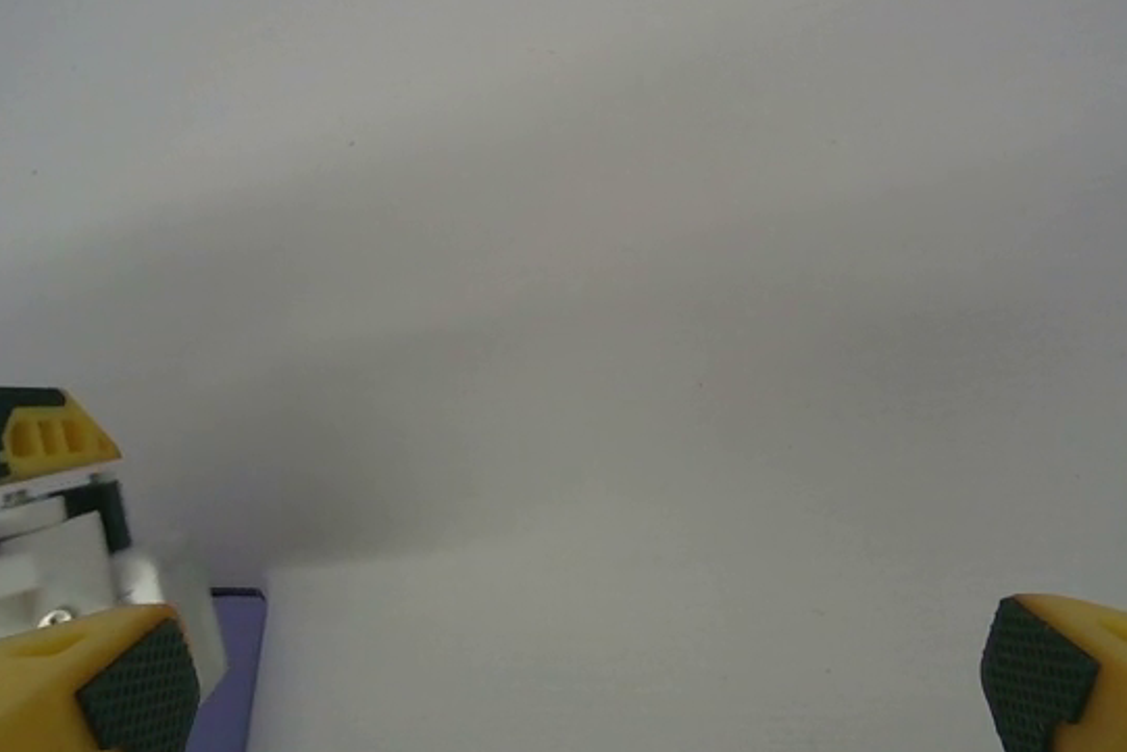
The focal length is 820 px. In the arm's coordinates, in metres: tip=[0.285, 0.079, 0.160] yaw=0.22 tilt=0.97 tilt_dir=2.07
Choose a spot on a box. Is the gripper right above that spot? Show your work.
Box: pixel (228, 709)
Where the gripper would land: (799, 693)
Offset right in the image ~ -0.188 m
Offset up in the image ~ -0.002 m
Image right, in the arm's axes = (cos(yaw), sin(yaw)) = (cos(0.22), sin(0.22)) = (0.976, 0.218)
Image up, in the arm's axes = (-sin(yaw), cos(yaw)) = (-0.218, 0.976)
Move = offset right * image right + offset up * image up = -0.188 * (0.976, 0.218) + (-0.002) * (-0.218, 0.976) = (-0.183, -0.043) m
Goal = tip + move = (0.285, 0.079) + (-0.183, -0.043) = (0.102, 0.036) m
Distance to move = sqrt((-0.183)**2 + (-0.043)**2) = 0.188 m
Lined up (within 0.02 m)? 0.188 >= 0.02, so no
